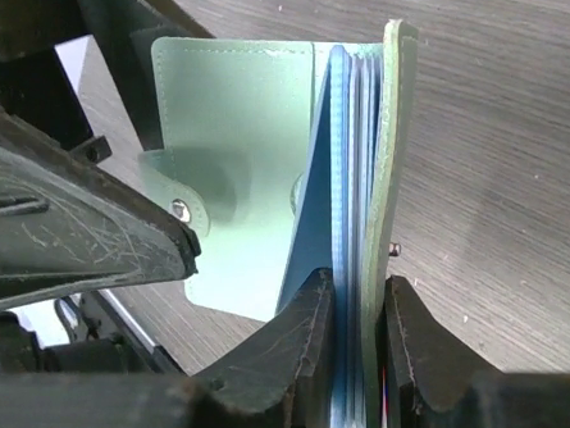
<question>how far is the spot at pixel <183, 58> from the spot at pixel <390, 119> in real life
(Unit: metres)</question>
<answer>approximately 0.102 meters</answer>
<question>Less than 0.24 meters between the lens and the spot at pixel <392, 312>? Return a boolean.</question>
<answer>true</answer>
<question>How far does the camera sit from the spot at pixel <206, 162> (metres)?</question>
<answer>approximately 0.202 meters</answer>
<question>Estimate how far from the lens the spot at pixel <13, 342> is. (Unit: metres)</question>
<answer>approximately 0.445 meters</answer>
<question>From this vantage point, how far off is the spot at pixel <183, 58> (metres)?</question>
<answer>approximately 0.194 meters</answer>
<question>Can you tell how much farther the camera is from the spot at pixel <491, 24> than from the spot at pixel <505, 410> (metres)?</question>
<answer>approximately 0.228 meters</answer>
<question>Quick one: depth of the spot at pixel <390, 119> (metres)?</question>
<answer>approximately 0.115 meters</answer>
